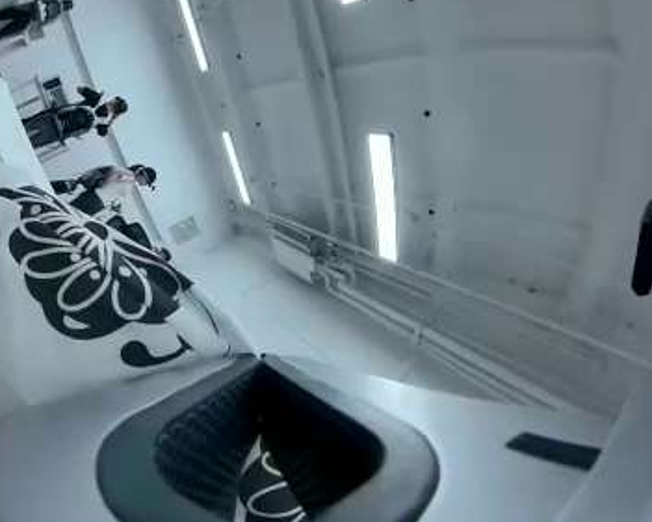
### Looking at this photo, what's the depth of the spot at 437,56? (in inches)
76.3 inches

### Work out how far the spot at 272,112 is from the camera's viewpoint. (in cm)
348.6 centimeters

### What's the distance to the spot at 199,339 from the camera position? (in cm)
10.5 centimeters

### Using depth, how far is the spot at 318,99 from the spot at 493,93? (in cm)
178.4 centimeters

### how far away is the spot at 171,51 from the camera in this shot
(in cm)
321.7 centimeters

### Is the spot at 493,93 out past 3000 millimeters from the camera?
no

